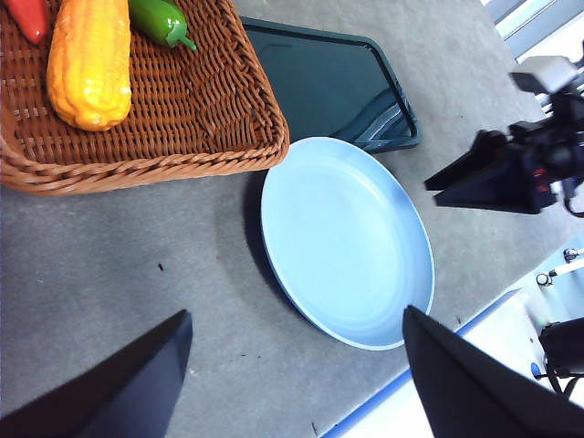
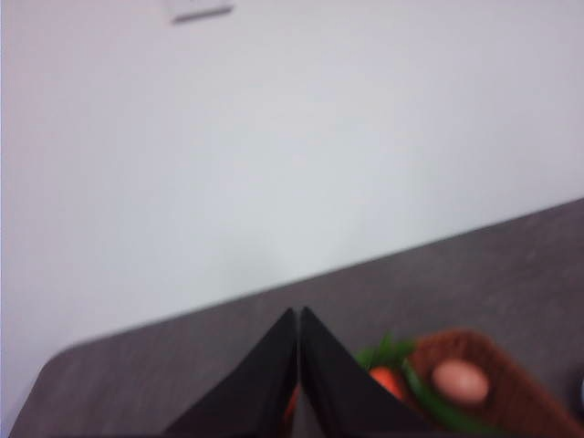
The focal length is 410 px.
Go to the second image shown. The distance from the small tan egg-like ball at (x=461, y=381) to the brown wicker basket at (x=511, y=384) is 0.049 m.
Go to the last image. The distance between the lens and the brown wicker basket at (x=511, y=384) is 0.438 m.
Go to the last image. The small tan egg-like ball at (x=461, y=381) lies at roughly 0.452 m from the camera.
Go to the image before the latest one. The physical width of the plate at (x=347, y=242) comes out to 0.199 m.
